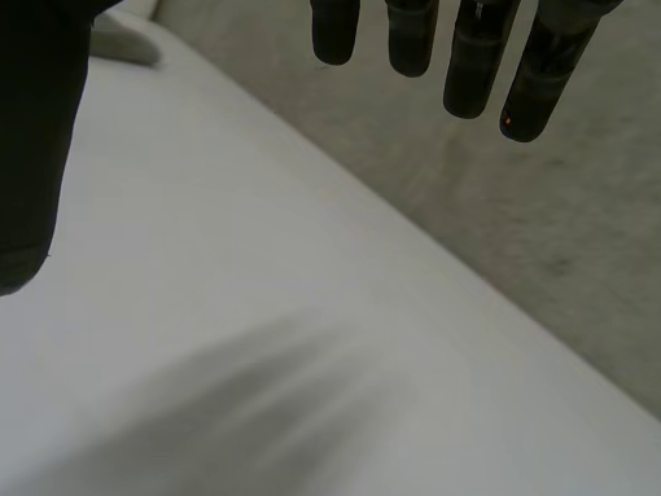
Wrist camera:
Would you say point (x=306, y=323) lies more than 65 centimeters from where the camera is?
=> no
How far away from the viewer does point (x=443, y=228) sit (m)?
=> It's 0.690 meters away.
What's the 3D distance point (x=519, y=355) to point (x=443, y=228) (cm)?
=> It's about 22.1 centimeters.
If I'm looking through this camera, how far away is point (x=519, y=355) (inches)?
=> It's roughly 20.4 inches from the lens.
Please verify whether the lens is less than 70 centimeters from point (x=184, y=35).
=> no
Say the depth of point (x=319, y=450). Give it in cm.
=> The camera is 26.6 centimeters from point (x=319, y=450).
